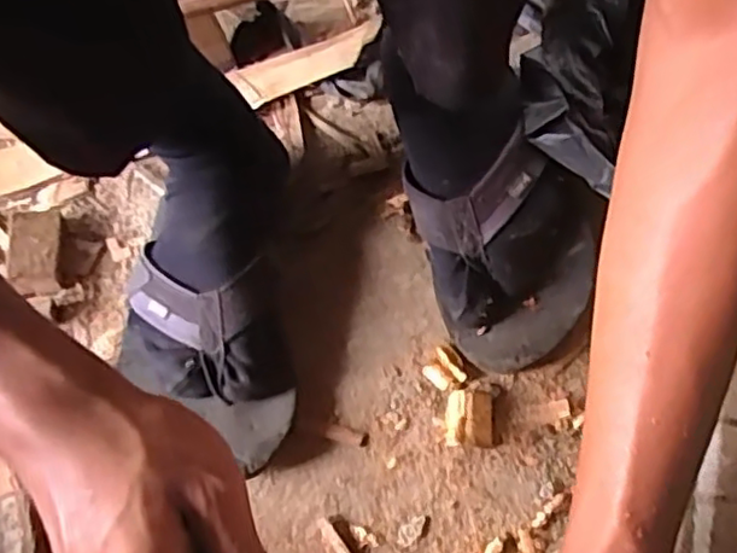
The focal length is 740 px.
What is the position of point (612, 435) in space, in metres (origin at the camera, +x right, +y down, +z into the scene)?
(0.102, 0.067, 0.300)

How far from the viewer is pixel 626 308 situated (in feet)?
0.972

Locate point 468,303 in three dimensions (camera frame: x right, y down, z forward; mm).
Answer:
(65, 17, 472)

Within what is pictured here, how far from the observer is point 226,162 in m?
0.518

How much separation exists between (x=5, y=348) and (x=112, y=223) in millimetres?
351

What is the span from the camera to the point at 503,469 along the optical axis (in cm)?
45.9

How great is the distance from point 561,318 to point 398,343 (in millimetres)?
112

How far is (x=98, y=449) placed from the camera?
0.304 metres

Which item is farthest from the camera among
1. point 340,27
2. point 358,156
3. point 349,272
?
point 340,27

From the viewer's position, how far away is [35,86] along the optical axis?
0.345 metres

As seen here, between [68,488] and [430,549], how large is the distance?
224 mm

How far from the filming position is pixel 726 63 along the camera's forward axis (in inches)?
9.75

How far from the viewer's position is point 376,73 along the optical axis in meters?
0.647

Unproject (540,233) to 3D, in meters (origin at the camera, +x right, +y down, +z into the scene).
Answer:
(0.116, -0.029, 0.485)

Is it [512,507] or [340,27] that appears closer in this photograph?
[512,507]

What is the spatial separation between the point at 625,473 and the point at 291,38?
515mm

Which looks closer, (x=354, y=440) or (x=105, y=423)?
(x=105, y=423)

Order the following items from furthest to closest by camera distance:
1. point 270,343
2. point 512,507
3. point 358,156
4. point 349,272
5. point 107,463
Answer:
point 358,156 > point 349,272 > point 270,343 > point 512,507 > point 107,463

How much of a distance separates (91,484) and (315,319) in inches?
9.41

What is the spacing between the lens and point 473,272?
1.561 feet

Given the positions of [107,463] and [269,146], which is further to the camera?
[269,146]

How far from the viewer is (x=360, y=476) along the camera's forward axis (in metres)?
0.476

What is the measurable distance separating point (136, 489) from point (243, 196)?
263 millimetres
